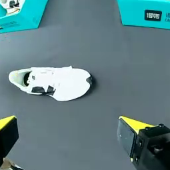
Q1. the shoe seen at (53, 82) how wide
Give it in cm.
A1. ~10.1 cm

